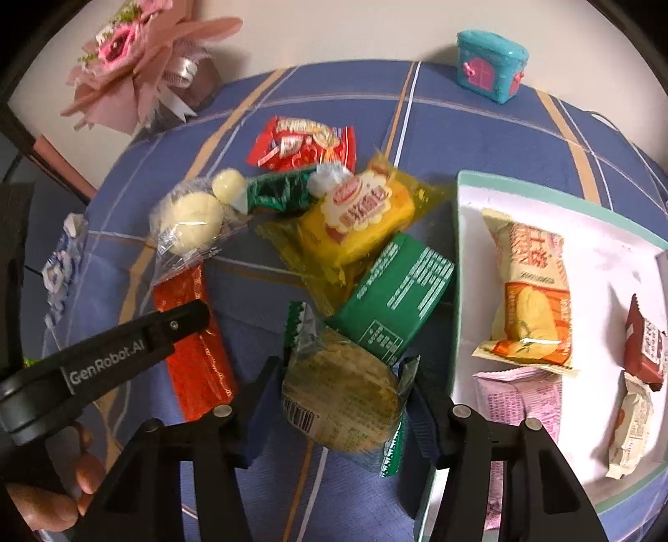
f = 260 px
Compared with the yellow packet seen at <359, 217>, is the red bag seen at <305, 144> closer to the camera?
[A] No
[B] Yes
A
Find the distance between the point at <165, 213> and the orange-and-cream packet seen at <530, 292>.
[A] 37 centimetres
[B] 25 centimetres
B
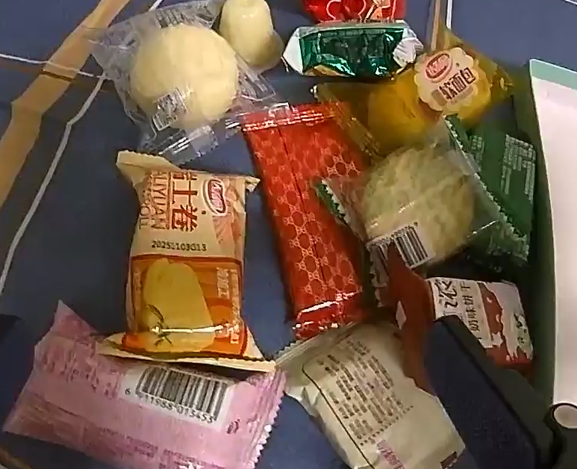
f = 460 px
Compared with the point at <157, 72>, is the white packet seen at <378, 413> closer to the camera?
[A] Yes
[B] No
A
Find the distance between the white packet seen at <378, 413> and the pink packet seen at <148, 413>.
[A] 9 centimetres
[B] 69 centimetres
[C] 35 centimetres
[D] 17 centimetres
A
